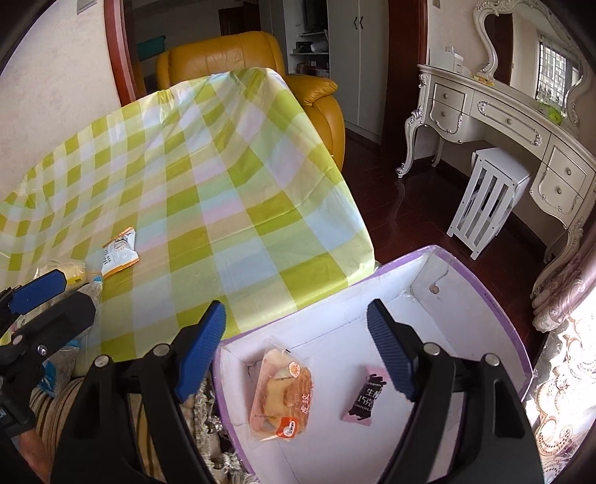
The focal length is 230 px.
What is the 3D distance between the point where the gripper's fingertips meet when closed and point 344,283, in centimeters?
10.1

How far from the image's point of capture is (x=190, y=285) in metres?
0.22

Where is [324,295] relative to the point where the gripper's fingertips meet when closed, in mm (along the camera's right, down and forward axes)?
(25, 12, 88)

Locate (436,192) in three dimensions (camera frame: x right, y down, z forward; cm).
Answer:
(94.6, -36.0, 132.0)

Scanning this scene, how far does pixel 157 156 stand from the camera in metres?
0.43

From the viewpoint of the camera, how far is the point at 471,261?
36.26 inches

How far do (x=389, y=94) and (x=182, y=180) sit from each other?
150.7cm

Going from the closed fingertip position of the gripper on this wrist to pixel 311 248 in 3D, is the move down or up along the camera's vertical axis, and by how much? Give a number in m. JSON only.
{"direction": "up", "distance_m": 0.033}

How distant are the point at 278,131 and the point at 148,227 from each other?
237mm

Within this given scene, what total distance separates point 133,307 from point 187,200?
185mm

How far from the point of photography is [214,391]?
171mm

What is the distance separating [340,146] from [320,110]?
0.690 ft

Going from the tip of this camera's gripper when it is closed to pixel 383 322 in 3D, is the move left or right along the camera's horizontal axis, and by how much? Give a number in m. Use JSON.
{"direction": "right", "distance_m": 0.037}

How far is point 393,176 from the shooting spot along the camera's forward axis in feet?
4.75

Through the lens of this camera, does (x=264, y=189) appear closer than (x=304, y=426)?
No

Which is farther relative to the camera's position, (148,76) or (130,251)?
(148,76)

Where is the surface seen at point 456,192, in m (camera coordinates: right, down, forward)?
(1.140, -0.380, 1.324)

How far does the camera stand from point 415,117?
3.469 ft

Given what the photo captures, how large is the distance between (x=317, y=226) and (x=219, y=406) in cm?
21.6

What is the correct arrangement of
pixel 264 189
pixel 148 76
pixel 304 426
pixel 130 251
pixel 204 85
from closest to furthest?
pixel 304 426 → pixel 130 251 → pixel 264 189 → pixel 204 85 → pixel 148 76

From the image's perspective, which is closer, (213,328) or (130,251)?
(213,328)

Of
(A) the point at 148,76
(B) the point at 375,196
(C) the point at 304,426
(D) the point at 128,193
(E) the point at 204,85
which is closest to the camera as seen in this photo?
(C) the point at 304,426

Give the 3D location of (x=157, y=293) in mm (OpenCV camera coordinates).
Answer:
(-152, 53, 214)

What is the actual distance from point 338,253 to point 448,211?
1.32 metres

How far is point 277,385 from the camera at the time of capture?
0.742ft

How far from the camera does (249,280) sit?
0.22 metres

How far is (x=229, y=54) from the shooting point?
97.7cm
